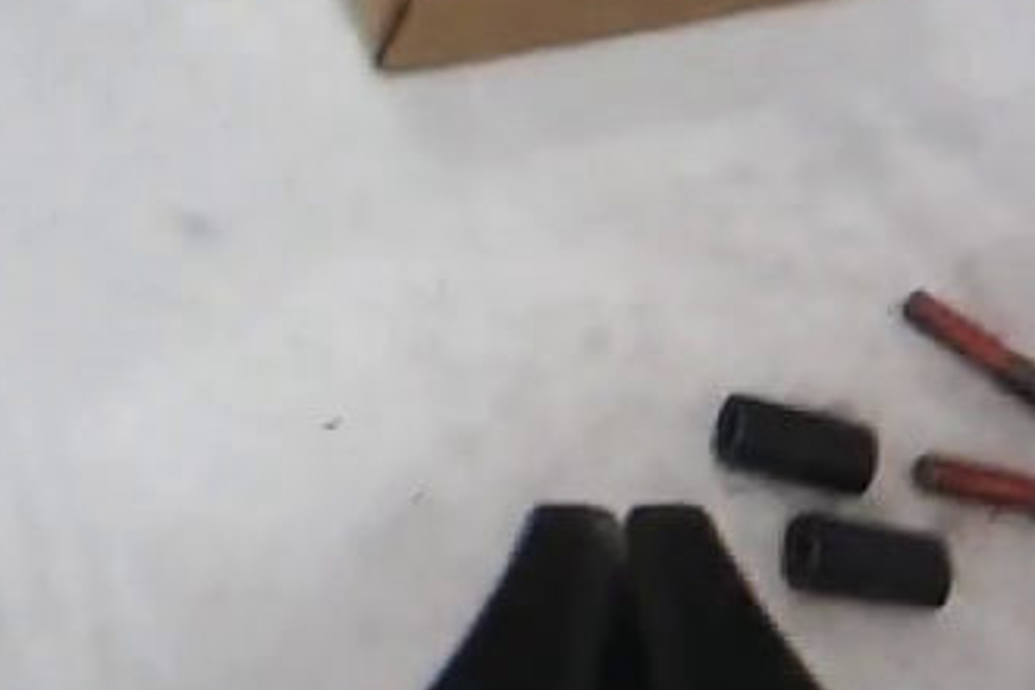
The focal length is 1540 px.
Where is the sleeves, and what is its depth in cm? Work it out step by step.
Position in the image: (795, 440)
Edge pixels: (717, 427), (876, 463)
Size in pixels = sqrt((876 - 717)^2 + (463 - 427)^2) = 163 px
Actual size ≈ 3.8 cm
Distance from the camera = focal length * actual size / size in pixels = 1540 * 3.8 / 163 = 35.9 cm
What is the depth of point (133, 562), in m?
0.300
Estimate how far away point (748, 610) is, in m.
0.098
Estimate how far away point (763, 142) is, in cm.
40.6
